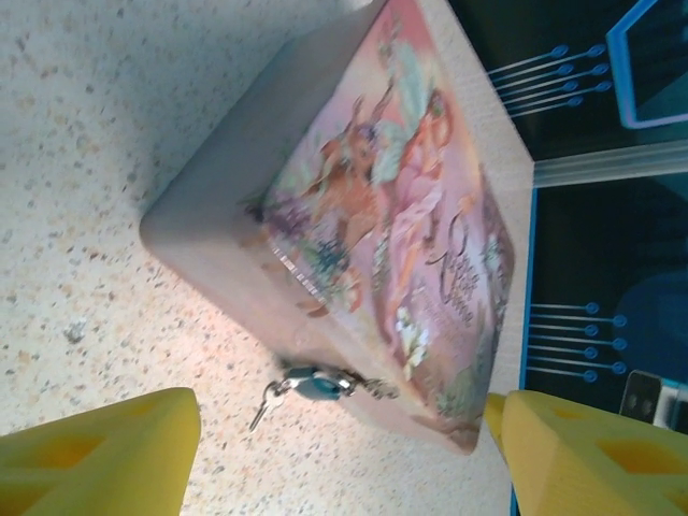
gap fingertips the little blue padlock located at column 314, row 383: 0.15m
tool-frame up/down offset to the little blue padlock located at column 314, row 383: down: 0.10m
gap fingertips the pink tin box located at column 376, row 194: 0.12m
